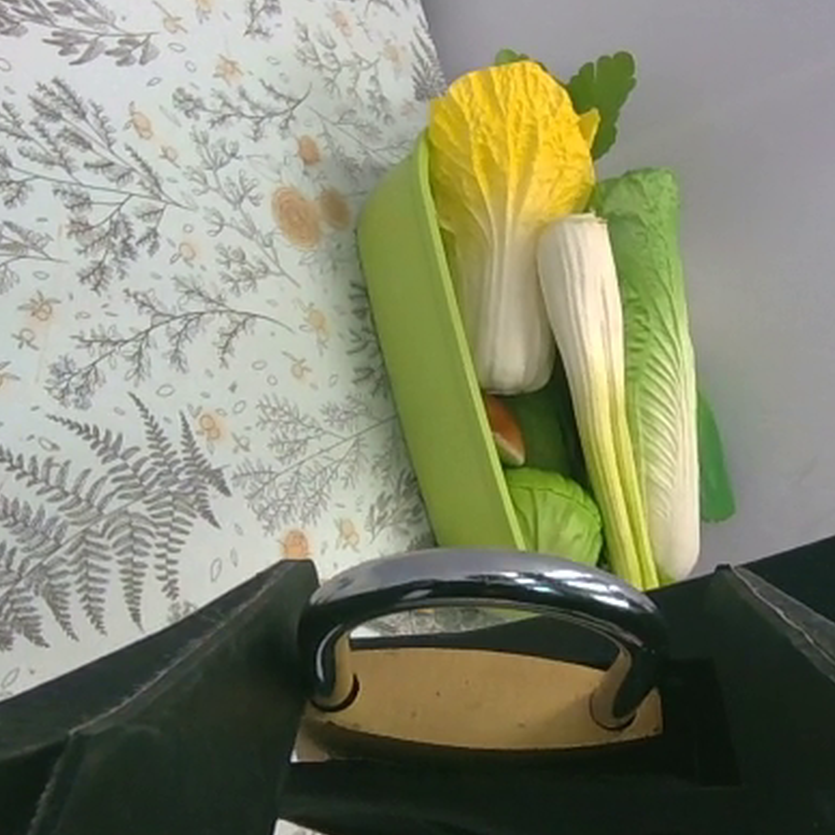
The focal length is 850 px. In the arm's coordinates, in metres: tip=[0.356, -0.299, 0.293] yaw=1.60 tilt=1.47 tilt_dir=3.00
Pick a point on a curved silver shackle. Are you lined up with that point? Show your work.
Curved silver shackle: pixel (435, 577)
Going straight down, the gripper lands: left of the image
Gap right in the image ≈ -0.037 m, ignoring height (the point only appears right of the landing spot because of the viewpoint)
Gap up in the image ≈ -0.015 m
Image right, in the arm's axes = (cos(yaw), sin(yaw)) = (cos(1.60), sin(1.60)) = (-0.029, 1.000)
Image up, in the arm's axes = (-sin(yaw), cos(yaw)) = (-1.000, -0.029)
Move = gap right * image right + gap up * image up = -0.037 * (-0.029, 1.000) + (-0.015) * (-1.000, -0.029) = (0.016, -0.037) m
Target = tip + move = (0.356, -0.299) + (0.016, -0.037) = (0.372, -0.336) m
Length of the move = sqrt(0.016^2 + (-0.037)^2) = 0.040 m
Lined up (within 0.02 m)? 0.040 >= 0.02, so no
